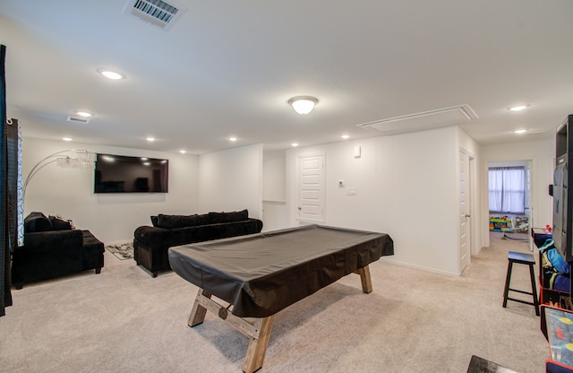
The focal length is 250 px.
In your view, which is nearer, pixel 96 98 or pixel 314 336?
pixel 314 336

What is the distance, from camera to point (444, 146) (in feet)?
13.0

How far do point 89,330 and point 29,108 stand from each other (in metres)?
2.84

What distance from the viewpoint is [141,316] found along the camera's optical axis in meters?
2.62

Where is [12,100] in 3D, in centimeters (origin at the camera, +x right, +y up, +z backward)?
(-316, 99, -293)

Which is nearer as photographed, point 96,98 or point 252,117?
point 96,98

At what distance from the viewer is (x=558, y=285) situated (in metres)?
2.21

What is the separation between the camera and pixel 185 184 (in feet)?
24.7

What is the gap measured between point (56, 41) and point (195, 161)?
20.1 ft

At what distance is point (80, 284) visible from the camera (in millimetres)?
3463

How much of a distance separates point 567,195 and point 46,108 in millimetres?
4929

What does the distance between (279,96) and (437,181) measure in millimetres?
2941

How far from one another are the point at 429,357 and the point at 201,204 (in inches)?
267

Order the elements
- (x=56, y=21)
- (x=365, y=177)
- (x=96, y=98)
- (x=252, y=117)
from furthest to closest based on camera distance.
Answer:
1. (x=365, y=177)
2. (x=252, y=117)
3. (x=96, y=98)
4. (x=56, y=21)

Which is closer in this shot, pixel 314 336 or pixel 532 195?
pixel 314 336

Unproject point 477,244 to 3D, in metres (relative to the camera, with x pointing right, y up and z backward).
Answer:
(4.00, -1.21, -5.32)

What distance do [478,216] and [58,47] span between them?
7.11 meters

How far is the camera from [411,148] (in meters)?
4.33

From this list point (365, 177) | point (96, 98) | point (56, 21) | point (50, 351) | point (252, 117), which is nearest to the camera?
point (56, 21)

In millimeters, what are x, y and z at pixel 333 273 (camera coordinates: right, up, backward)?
(417, -774, -2254)

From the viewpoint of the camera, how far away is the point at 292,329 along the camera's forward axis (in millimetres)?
2404

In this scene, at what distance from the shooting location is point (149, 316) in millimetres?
2643

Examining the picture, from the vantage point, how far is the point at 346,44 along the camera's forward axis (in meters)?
1.74
